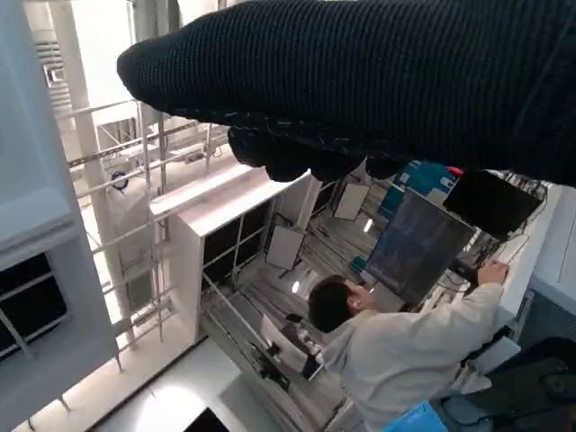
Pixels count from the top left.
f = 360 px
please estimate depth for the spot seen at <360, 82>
Roughly 6.4 cm.

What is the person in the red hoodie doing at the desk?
The hoodie is whitish, not red; they're reaching across the desk.

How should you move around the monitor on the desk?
Keep clear of its screen and avoid snagging any of the nearby cables.

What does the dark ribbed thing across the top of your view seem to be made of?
It seems to be made of a ribbed, knitted fabric.

